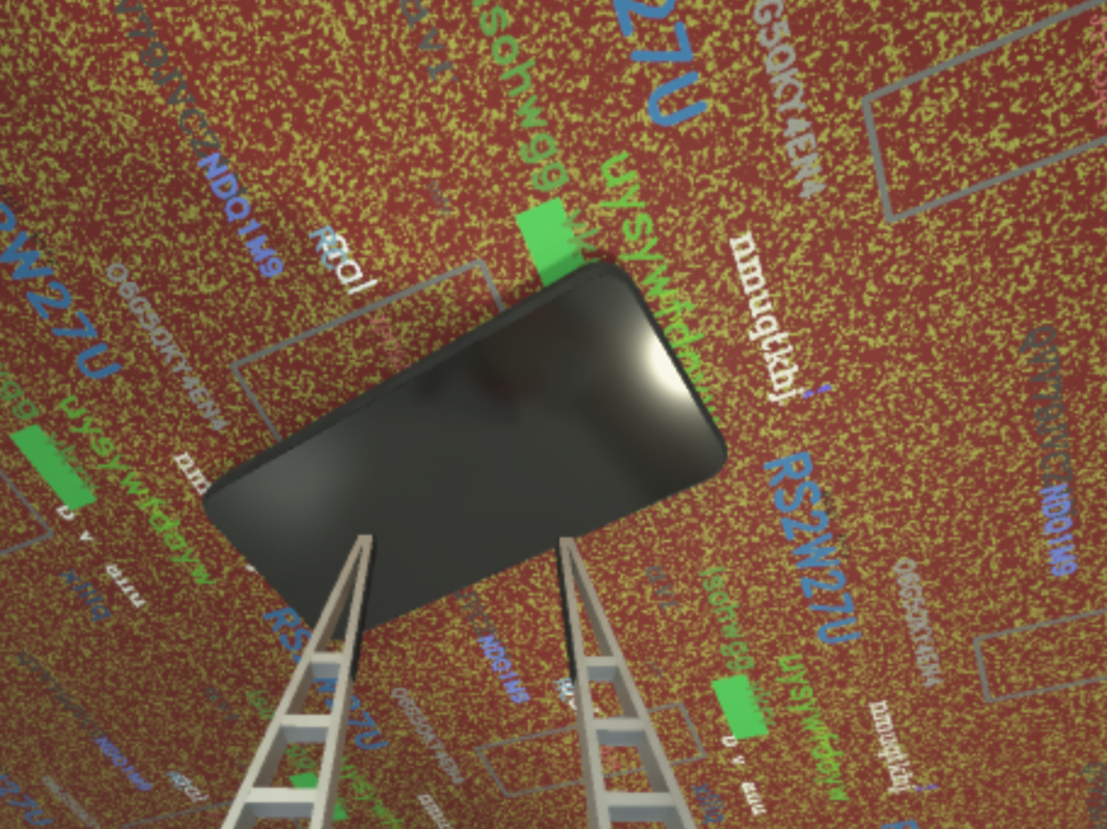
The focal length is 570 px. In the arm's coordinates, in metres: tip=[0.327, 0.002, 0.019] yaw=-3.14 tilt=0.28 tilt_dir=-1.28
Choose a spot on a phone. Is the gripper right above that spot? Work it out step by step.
Phone: at (478, 453)
Going straight down, the gripper lands at: (477, 456)
Offset right in the picture ~ 0.000 m
Offset up in the picture ~ 0.001 m
Picture right, in the arm's axes = (cos(yaw), sin(yaw)) = (cos(-3.14), sin(-3.14)) = (-1.000, -0.002)
Picture up, in the arm's axes = (-sin(yaw), cos(yaw)) = (0.002, -1.000)
Move = offset right * picture right + offset up * picture up = 0.000 * (-1.000, -0.002) + 0.001 * (0.002, -1.000) = (0.000, -0.001) m
New position = tip + move = (0.327, 0.002) + (0.000, -0.001) = (0.327, 0.001) m
Distance to move = sqrt(0.000**2 + (-0.001)**2) = 0.001 m
Lined up (within 0.02 m)? 0.001 < 0.02, so yes
